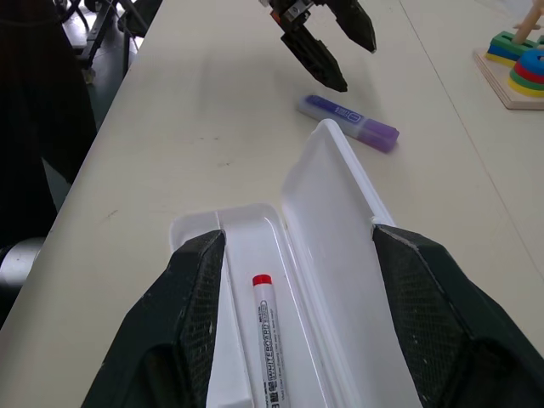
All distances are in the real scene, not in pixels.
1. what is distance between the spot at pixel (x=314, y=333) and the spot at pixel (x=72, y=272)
It's about 187 millimetres.
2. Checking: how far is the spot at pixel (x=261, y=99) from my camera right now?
Maybe 375 millimetres.
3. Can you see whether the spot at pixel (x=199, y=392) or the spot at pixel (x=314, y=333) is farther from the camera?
I think the spot at pixel (x=314, y=333).
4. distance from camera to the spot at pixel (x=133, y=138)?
That's 344 millimetres.
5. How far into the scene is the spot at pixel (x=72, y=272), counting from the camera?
255 millimetres from the camera.
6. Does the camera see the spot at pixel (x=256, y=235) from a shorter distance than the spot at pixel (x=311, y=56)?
yes
